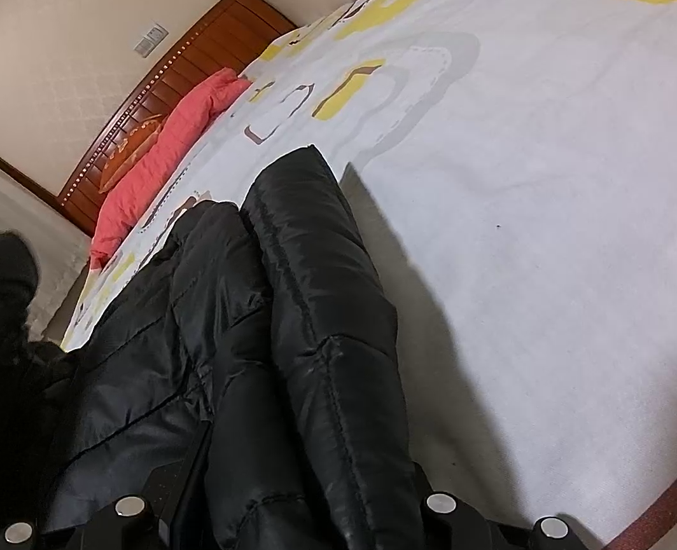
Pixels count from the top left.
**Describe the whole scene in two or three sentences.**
A black quilted, puffy garment lies on a bed covered with a white sheet patterned in yellow, grey and brown. Behind it are a coral-red bundle of bedding, an orange cushion and a wooden headboard against a pale wall. Parts of a black gripper with round silver-coloured discs show along the bottom edge.

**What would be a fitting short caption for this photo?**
Black puffy garment on a bed

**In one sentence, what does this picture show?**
It shows a tilted close view of a black quilted garment on a patterned bed, with a gripper at the bottom edge.

**What is the direct line distance between pixel (200,63) and the bed located at (567,239)?**
about 1747 millimetres

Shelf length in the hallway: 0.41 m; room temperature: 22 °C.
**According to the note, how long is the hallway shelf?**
The hallway shelf is 0.41 m long.

**How far into the scene is pixel (200,63), counting from the camera?**
about 1440 millimetres

